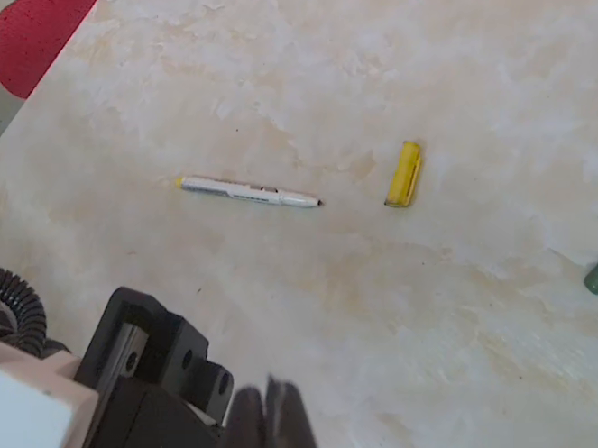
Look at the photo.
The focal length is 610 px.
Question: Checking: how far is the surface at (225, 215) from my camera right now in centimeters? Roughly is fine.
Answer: 47 centimetres

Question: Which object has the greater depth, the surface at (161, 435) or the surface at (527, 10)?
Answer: the surface at (527, 10)

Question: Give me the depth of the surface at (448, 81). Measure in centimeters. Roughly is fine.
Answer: 41 centimetres

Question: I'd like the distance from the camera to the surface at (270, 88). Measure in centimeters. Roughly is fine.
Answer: 47 centimetres

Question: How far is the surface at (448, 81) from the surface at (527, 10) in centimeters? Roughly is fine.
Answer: 7 centimetres

